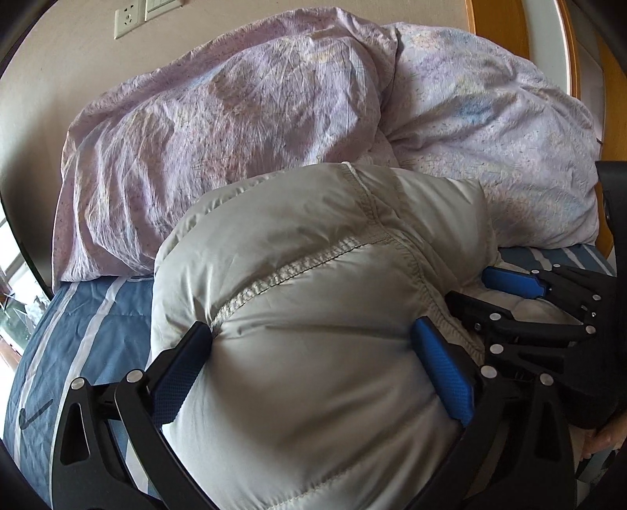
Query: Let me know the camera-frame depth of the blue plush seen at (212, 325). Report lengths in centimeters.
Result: I can't spot any blue plush.
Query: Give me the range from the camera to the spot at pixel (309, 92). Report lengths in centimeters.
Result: About 21.4 centimeters.
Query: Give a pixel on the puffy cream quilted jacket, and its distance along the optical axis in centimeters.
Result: (313, 314), 10.0 centimeters
